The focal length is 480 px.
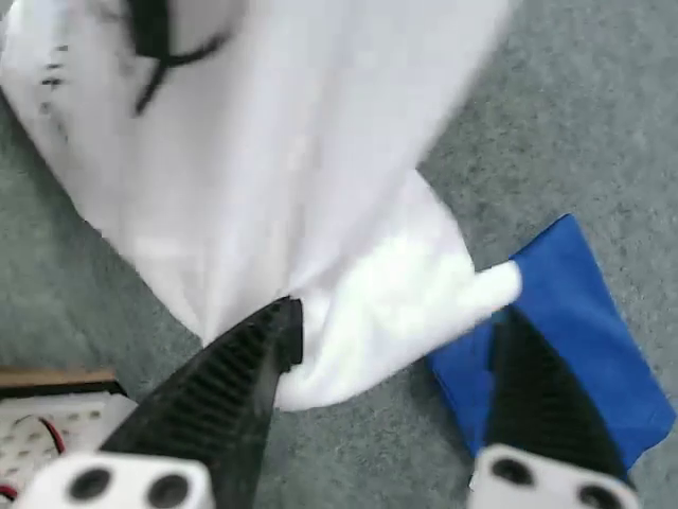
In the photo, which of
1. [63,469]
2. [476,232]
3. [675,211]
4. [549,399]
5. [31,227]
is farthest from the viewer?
[675,211]

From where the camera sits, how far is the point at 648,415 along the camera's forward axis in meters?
0.35

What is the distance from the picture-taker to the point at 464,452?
1.072 feet

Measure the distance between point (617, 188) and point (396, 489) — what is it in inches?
10.55

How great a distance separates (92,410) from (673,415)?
0.40m

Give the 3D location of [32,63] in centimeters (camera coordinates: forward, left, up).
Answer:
(22.3, 14.0, 8.6)

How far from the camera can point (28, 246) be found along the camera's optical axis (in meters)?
0.24

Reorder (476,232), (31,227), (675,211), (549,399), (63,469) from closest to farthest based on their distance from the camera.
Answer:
1. (63,469)
2. (549,399)
3. (31,227)
4. (476,232)
5. (675,211)

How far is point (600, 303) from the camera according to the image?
340 mm

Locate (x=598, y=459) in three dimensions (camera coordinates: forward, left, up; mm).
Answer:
(80, -44, -35)

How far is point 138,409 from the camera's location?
9.0cm

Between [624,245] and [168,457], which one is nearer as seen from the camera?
[168,457]

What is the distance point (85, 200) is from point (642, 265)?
386 mm

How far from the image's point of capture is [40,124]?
227 mm

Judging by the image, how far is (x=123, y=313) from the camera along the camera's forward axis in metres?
0.25

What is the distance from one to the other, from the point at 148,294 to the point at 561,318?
26.2cm

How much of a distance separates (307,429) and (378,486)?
0.06 meters

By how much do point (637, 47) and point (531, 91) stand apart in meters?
0.11

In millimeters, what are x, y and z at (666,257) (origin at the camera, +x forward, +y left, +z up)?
(381, -263, -6)

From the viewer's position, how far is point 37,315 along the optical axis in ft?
0.79

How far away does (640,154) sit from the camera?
368 mm

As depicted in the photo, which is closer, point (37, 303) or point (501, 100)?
point (37, 303)

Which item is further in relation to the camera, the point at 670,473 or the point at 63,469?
the point at 670,473
